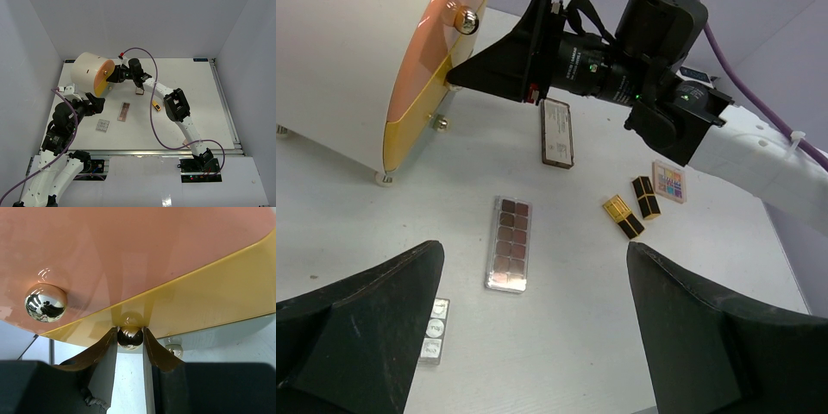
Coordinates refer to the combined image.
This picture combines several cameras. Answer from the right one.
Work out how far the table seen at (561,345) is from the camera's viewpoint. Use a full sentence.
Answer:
The distance between the camera and the table seen at (561,345) comes out to 43.7 cm.
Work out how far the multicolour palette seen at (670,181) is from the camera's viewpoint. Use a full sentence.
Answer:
The distance between the camera and the multicolour palette seen at (670,181) comes out to 65.0 cm.
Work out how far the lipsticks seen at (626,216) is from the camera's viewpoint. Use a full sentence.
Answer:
The distance between the camera and the lipsticks seen at (626,216) comes out to 54.1 cm.
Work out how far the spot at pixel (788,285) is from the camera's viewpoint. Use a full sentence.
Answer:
The distance between the camera and the spot at pixel (788,285) comes out to 68.7 cm.
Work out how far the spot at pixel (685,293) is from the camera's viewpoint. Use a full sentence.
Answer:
The distance between the camera and the spot at pixel (685,293) comes out to 8.7 cm.
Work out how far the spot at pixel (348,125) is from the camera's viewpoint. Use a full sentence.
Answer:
The distance between the camera and the spot at pixel (348,125) comes out to 27.3 cm.
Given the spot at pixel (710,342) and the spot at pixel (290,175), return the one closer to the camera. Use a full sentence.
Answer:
Looking at the spot at pixel (710,342) and the spot at pixel (290,175), the camera sits closer to the spot at pixel (710,342).
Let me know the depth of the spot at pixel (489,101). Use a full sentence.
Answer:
The camera sees the spot at pixel (489,101) at a depth of 54.0 cm.
